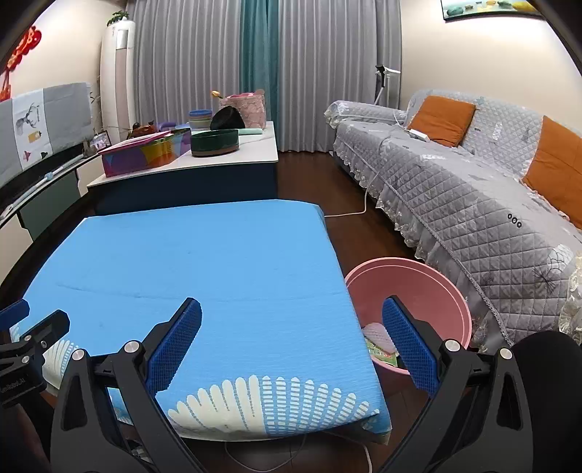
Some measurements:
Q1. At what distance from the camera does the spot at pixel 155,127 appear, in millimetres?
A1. 567

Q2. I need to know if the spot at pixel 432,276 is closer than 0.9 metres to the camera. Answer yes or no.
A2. Yes

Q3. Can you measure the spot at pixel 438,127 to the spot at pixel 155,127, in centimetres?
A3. 154.4

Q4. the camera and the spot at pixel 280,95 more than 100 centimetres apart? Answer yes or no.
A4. Yes

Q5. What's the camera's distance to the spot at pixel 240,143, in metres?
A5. 0.684

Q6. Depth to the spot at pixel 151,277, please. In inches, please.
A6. 12.3

